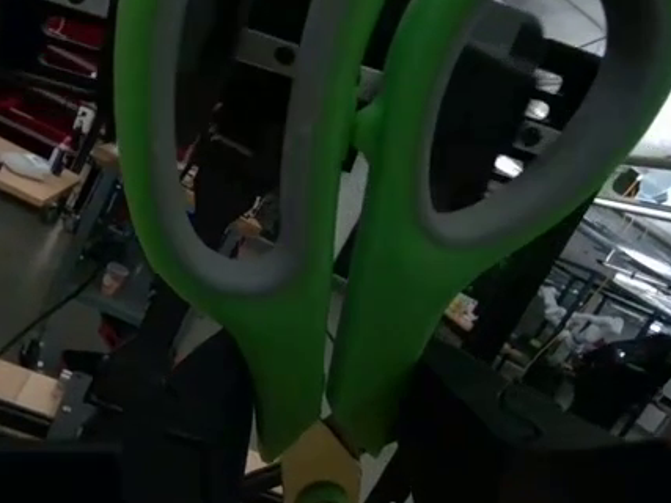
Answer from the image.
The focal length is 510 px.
[request] From the camera, how far is the point at (299, 211), in inches?
[reply] Approximately 2.9 inches.
[request] Tell me the distance from the viewpoint to the point at (379, 499). In inches, please.
[reply] Approximately 26.6 inches.
[request] How far are the point at (524, 217) and the point at (299, 211) from each other, in inches?
[reply] Approximately 1.3 inches.
[request] Find which of the point at (32, 312) and the point at (524, 217) lies farther from the camera.
[reply] The point at (32, 312).
[request] Would you say the point at (227, 467) sits under 7 inches away from the camera? Answer yes or no.
[reply] Yes.
[request] Which one is more in the foreground, the point at (426, 132) or the point at (57, 301)?
[reply] The point at (426, 132).
